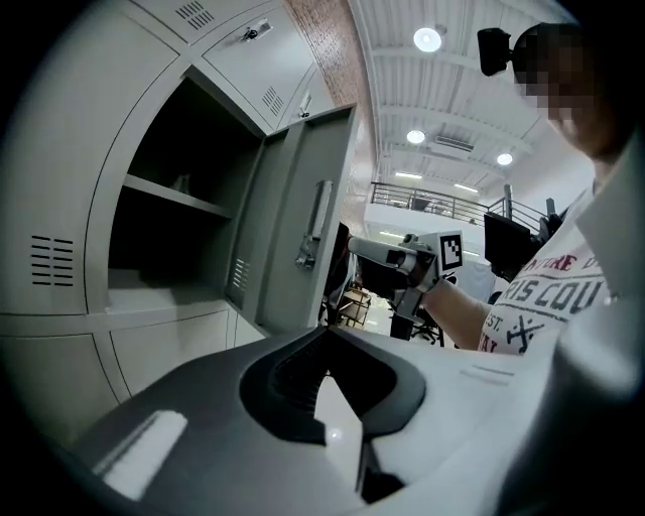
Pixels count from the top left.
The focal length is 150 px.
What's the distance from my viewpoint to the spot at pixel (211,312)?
0.286 metres.
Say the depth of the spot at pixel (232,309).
0.343 metres.
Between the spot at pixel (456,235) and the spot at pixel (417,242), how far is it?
0.061 metres.
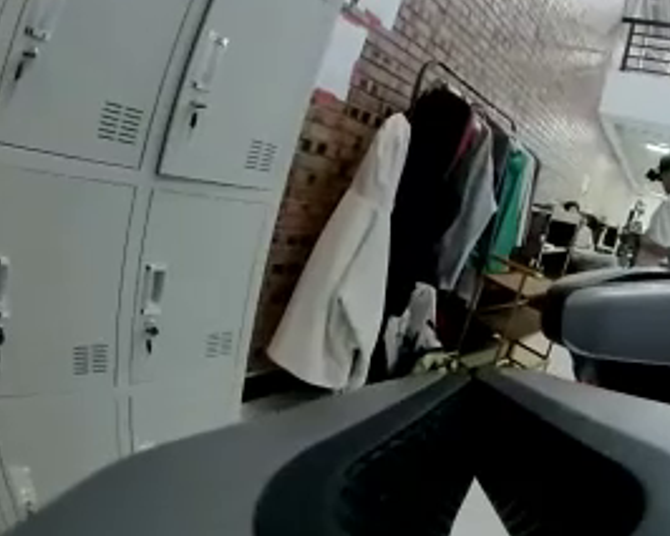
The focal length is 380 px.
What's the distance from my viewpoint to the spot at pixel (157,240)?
0.757 metres.
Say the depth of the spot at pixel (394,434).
0.080 metres.
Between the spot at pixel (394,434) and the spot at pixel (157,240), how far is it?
0.770 metres.
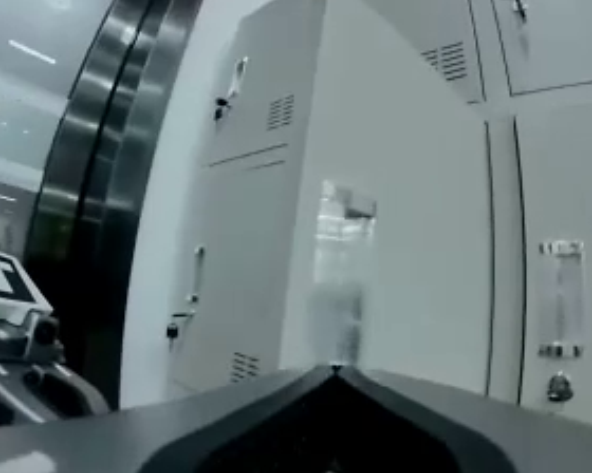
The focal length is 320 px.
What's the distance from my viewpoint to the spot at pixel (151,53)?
0.616 metres.
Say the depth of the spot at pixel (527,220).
0.261 metres.
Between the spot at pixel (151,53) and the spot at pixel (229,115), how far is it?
0.222 metres.
